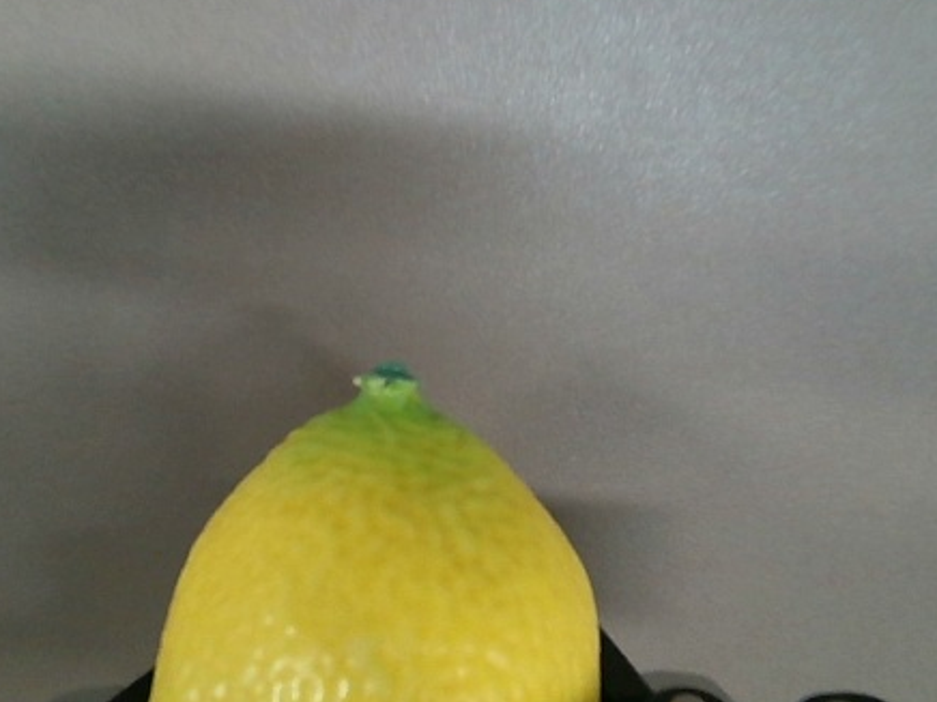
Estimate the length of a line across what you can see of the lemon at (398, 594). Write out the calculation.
True size ≈ 5.7 cm
Edges: (175, 594), (592, 594)
Apparent size = 592 - 175 = 417 px
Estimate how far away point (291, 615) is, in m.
0.098
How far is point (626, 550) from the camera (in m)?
0.184
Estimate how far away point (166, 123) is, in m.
0.159
